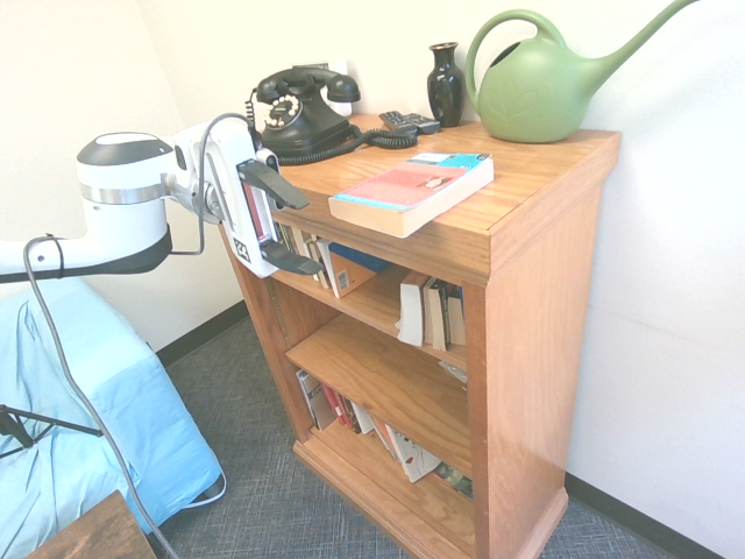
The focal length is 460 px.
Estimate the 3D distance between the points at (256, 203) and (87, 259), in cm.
22.5
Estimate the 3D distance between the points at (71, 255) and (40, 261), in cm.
3.3
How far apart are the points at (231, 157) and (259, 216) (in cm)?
8.8
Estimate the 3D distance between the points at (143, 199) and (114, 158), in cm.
5.7
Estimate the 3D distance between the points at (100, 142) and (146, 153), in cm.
5.1
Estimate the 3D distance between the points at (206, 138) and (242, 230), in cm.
11.9
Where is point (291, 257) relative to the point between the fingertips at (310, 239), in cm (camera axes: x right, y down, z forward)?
-2.8, 1.8, 4.5
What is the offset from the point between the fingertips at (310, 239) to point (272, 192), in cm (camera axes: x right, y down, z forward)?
-3.6, -4.7, -2.0
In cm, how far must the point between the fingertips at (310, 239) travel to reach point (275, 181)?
7.2
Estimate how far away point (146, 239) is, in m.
0.60
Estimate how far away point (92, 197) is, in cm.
55.7
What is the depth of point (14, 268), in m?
0.52
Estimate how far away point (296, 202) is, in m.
0.47
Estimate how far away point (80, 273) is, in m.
0.57
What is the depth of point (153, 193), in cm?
58.4
